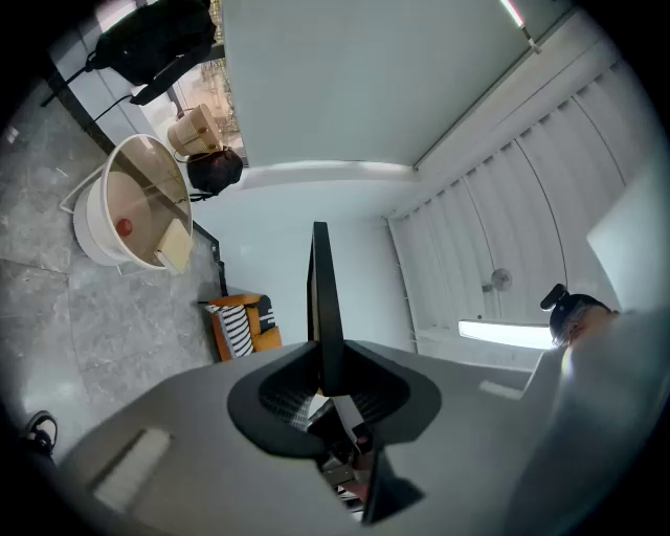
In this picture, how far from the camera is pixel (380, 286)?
89.0in.
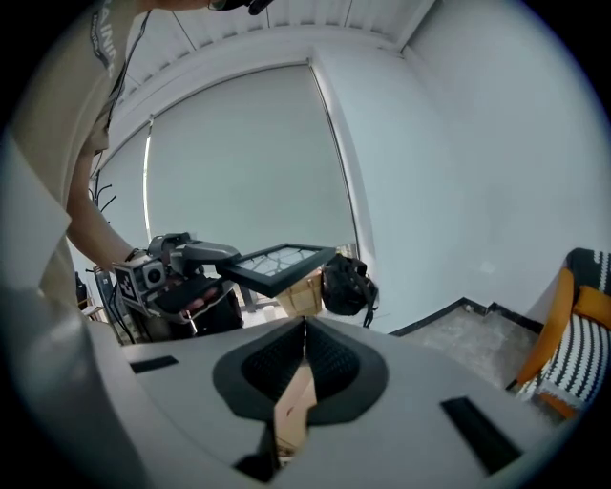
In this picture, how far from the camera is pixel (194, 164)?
33.7in.
